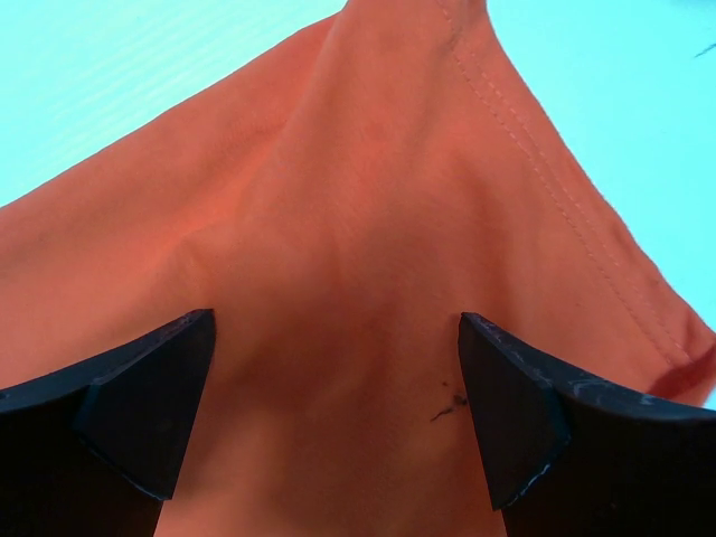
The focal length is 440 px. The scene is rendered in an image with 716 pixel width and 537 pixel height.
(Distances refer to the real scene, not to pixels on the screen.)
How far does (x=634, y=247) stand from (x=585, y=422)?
0.119m

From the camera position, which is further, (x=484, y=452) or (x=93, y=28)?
(x=93, y=28)

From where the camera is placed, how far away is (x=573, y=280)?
15.8 cm

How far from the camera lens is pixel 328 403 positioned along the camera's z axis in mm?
145

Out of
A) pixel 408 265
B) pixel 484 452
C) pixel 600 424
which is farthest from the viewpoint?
pixel 408 265

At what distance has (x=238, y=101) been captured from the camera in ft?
0.493

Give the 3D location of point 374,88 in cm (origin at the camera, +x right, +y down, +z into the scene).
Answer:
(0.9, -6.4, 15.2)

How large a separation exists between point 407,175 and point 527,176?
0.145ft

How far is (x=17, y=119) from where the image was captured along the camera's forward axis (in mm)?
150

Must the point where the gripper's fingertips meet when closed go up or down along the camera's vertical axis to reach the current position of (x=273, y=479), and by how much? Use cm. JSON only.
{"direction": "down", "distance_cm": 5.1}

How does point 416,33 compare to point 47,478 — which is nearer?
point 47,478

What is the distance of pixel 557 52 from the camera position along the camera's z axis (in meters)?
0.160

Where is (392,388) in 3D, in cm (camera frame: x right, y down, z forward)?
(1.4, 3.9, 14.7)

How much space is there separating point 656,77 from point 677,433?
0.165 meters

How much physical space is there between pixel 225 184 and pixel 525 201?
10.5cm

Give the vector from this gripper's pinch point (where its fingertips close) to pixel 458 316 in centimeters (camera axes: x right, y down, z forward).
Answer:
(4.2, -0.2, 0.1)

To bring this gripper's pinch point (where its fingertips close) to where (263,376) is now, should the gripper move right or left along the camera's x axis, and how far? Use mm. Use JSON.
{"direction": "left", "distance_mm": 23}

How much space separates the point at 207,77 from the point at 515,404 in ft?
0.468

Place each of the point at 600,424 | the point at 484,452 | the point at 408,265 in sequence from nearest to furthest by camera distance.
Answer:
the point at 600,424, the point at 484,452, the point at 408,265

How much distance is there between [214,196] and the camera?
0.493 feet

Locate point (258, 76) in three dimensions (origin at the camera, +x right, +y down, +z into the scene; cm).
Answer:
(-3.1, -6.8, 15.1)

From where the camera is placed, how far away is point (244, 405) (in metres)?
0.143

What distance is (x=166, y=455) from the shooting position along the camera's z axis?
0.373ft

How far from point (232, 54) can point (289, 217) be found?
6.5cm

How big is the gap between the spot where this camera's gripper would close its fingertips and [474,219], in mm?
60

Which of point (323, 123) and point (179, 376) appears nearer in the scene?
point (179, 376)

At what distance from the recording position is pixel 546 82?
16.0 centimetres
